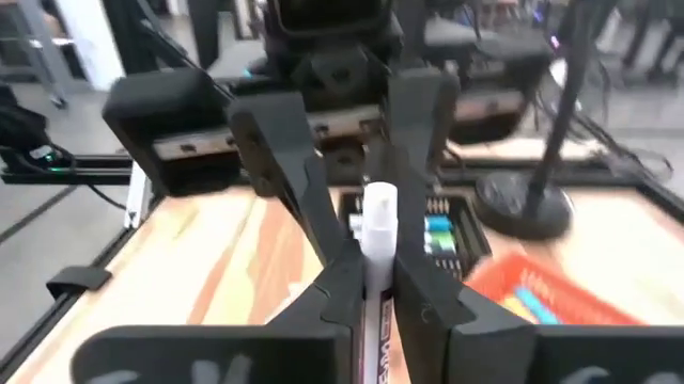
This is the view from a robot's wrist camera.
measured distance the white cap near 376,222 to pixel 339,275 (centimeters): 1.9
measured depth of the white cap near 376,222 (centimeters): 9.1
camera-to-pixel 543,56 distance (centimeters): 14.3
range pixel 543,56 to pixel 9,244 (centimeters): 231.5
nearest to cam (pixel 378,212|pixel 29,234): pixel 378,212
